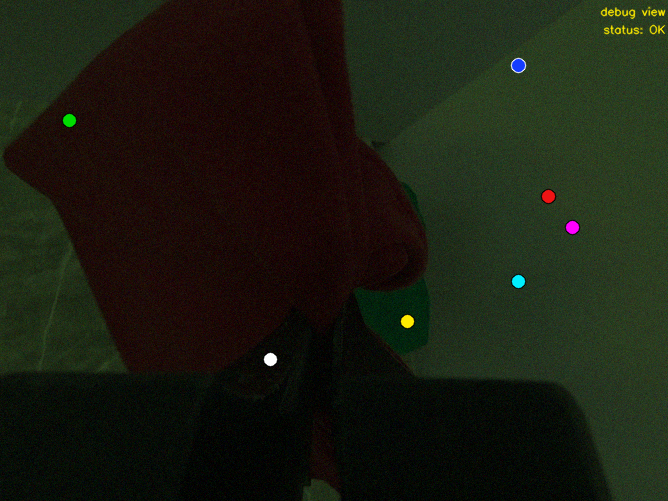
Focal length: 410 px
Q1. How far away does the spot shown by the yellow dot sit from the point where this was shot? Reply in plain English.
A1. The distance from the camera to the spot shown by the yellow dot is 17.1 in.

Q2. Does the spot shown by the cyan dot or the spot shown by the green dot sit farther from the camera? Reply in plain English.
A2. Looking at the spot shown by the cyan dot and the spot shown by the green dot, the one further back is the spot shown by the cyan dot.

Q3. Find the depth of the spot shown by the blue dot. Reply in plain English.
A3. Looking through the camera, the spot shown by the blue dot is about 16.6 in away.

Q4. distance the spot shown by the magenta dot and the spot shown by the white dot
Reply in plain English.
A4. Straight-line distance, the spot shown by the magenta dot to the spot shown by the white dot: 14.9 in.

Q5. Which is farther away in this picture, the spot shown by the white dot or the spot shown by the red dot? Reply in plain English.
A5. Comparing how far the spot shown by the white dot and the spot shown by the red dot are from the camera, the farther is the spot shown by the red dot.

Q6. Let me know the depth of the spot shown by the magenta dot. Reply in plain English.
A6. In this image, the depth of the spot shown by the magenta dot is roughly 15.0 in.

